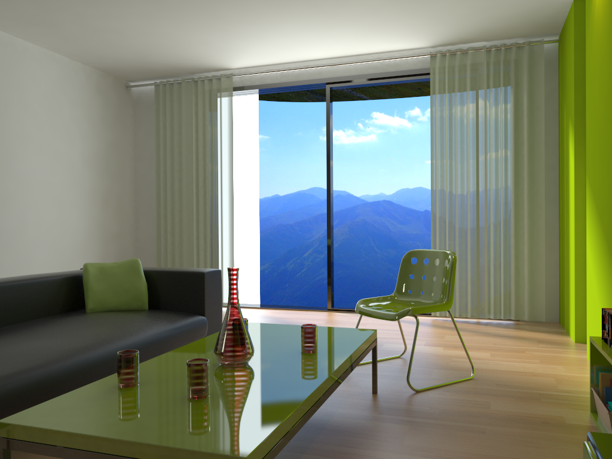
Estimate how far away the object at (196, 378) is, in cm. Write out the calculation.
Edges: (197, 358), (198, 399)
Actual size ≈ 13.9 cm
Size in the image = √((198 − 197)² + (399 − 358)²) = 41 px
Focal length ≈ 530 px
Distance from the camera = focal length × actual size ÷ size in the image = 530 × 13.9 ÷ 41 = 179.7 cm
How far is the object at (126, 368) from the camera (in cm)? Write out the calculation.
Edges: (127, 349), (127, 387)
Actual size ≈ 13.6 cm
Size in the image = 387 − 349 = 38 px
Distance from the camera = focal length × actual size ÷ size in the image = 530 × 13.6 ÷ 38 = 189.7 cm
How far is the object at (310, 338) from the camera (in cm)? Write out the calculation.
Edges: (309, 323), (309, 353)
Actual size ≈ 13.7 cm
Size in the image = 353 − 323 = 30 px
Distance from the camera = focal length × actual size ÷ size in the image = 530 × 13.7 ÷ 30 = 242.0 cm
